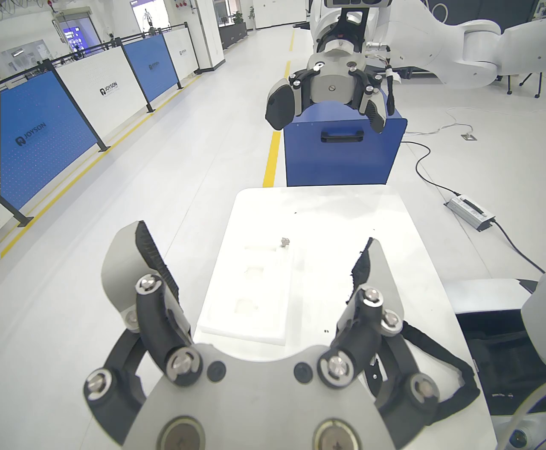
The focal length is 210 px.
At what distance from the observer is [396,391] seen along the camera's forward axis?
0.064m

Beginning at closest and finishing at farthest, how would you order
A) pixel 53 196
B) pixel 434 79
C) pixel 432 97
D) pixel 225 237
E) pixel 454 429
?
pixel 454 429
pixel 225 237
pixel 53 196
pixel 432 97
pixel 434 79

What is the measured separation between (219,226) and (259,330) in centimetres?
119.2

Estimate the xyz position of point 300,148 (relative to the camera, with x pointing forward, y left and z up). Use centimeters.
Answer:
(77.1, -14.7, 30.8)

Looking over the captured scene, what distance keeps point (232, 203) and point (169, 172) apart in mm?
978

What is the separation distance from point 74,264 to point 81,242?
0.238m

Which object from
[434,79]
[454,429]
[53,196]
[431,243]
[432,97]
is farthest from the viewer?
[434,79]

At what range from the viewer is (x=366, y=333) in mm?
71

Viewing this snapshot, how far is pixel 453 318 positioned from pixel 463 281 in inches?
18.53

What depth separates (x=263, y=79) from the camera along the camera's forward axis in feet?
13.691

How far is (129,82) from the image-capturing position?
327.9 centimetres

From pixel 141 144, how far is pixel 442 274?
353.9cm

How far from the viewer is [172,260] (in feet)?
4.595

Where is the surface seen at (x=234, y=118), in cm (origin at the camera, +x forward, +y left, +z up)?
(298.4, 39.8, 164.2)

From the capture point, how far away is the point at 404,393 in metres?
0.061

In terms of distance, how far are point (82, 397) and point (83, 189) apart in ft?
7.148

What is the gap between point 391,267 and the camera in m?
0.533

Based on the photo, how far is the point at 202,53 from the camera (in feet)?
16.757

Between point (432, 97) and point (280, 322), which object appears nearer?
point (280, 322)

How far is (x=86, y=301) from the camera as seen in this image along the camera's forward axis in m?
1.276

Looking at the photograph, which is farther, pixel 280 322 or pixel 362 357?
pixel 280 322

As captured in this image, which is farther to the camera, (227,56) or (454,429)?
(227,56)

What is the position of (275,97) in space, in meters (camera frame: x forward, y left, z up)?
(0.257, -0.018, 0.169)
